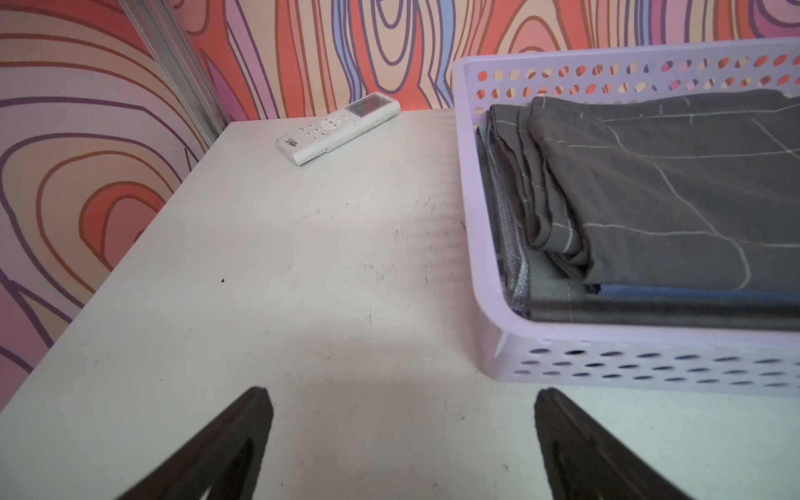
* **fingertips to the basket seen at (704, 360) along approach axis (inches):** 0.8
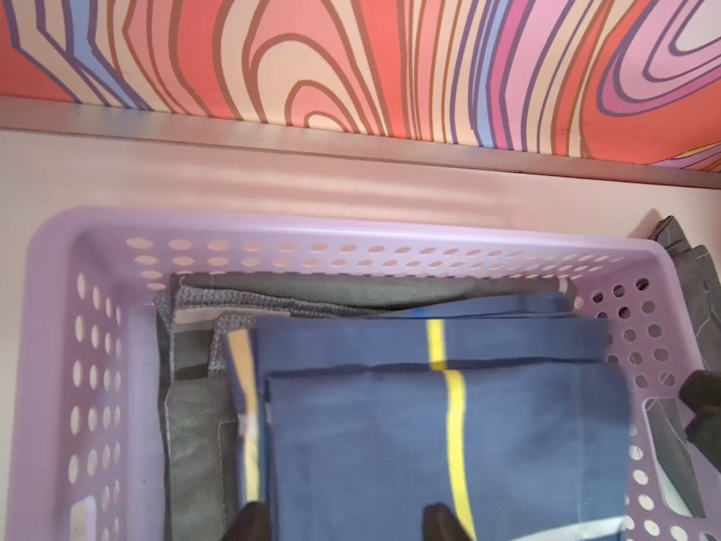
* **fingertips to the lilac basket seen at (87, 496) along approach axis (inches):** 1.0
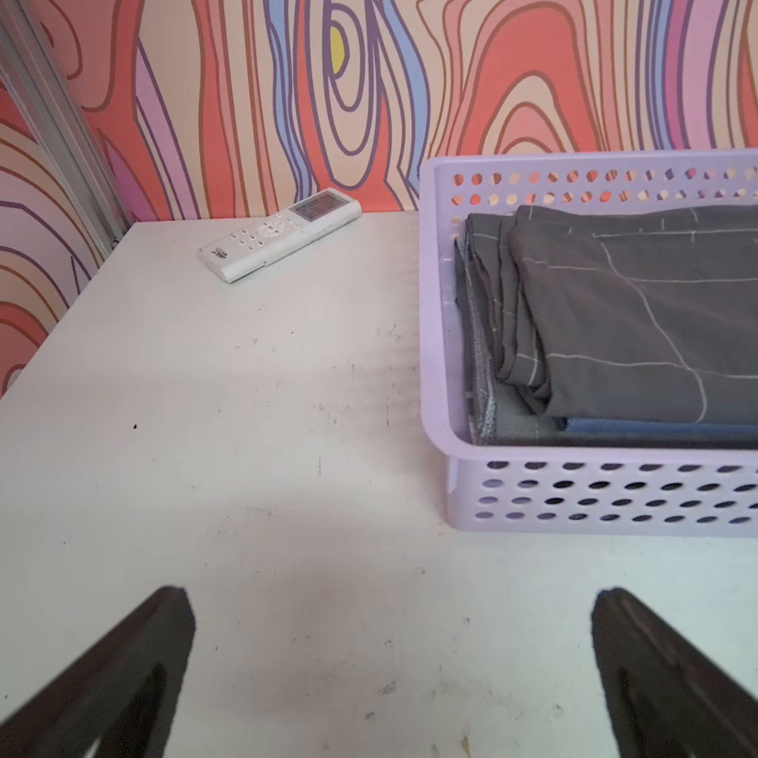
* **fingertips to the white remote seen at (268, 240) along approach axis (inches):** 13.2
